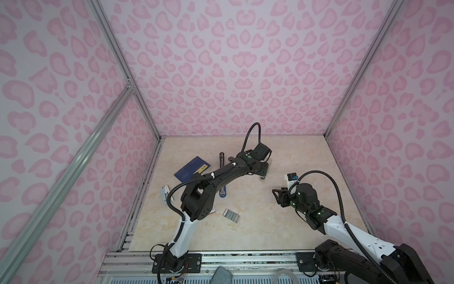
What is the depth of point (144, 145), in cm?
110.3
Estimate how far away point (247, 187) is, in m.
0.983
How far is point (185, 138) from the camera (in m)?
1.223
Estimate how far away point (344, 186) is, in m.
0.988
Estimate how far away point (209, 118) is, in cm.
114.9
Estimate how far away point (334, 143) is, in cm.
120.7
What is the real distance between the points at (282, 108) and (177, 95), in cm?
63.7
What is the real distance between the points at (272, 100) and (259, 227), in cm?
71.0
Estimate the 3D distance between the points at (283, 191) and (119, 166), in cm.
79.2
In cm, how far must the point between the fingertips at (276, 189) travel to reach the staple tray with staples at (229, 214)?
26.6
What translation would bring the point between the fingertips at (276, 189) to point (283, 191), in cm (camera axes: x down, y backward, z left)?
-1.0, 8.9, -0.7
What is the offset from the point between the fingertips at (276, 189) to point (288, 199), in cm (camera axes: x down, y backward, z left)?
2.1, 10.6, -2.4
